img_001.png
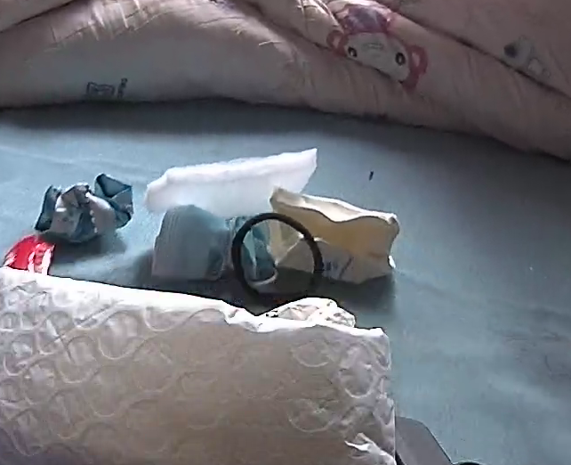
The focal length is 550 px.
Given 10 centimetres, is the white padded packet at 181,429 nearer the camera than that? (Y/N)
Y
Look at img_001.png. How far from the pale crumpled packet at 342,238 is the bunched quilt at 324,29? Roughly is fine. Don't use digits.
Twenty-nine centimetres
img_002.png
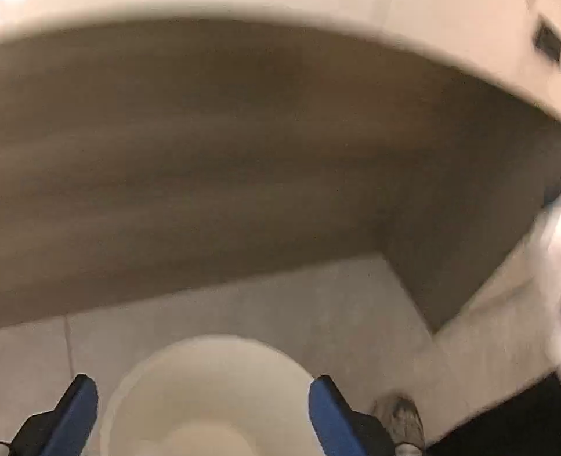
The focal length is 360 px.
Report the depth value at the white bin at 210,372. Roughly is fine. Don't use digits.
Thirty-nine centimetres
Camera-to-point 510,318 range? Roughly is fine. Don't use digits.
Ninety-five centimetres
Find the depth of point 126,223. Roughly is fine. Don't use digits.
Fifty-one centimetres
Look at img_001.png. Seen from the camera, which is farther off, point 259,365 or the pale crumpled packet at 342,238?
The pale crumpled packet at 342,238
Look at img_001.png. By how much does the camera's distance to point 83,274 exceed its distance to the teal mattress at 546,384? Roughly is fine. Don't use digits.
Five centimetres
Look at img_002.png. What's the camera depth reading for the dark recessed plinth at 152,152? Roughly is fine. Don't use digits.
Forty-four centimetres
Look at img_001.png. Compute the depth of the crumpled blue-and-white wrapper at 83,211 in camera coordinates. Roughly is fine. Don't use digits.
Thirty-four centimetres
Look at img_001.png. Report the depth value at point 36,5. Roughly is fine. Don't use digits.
Fifty-one centimetres
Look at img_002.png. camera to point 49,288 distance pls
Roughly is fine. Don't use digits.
Fifty-three centimetres
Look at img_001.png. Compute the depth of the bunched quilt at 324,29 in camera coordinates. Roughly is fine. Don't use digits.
Fifty-four centimetres
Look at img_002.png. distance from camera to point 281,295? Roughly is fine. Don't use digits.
Seventy-nine centimetres
